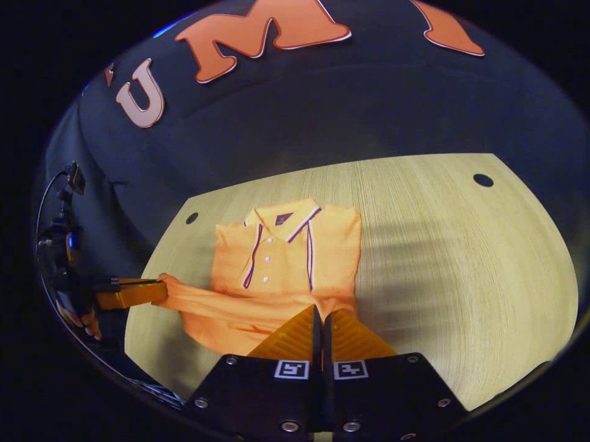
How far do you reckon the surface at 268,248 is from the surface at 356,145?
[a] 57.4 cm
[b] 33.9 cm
b
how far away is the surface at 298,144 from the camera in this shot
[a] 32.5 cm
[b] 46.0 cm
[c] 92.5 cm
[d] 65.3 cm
b
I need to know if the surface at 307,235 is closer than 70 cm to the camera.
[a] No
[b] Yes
b
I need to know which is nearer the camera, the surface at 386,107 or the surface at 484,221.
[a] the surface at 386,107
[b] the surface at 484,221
b
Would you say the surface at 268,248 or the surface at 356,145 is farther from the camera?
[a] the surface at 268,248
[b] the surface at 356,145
b
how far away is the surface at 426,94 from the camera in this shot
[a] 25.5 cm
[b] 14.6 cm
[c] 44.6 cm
a
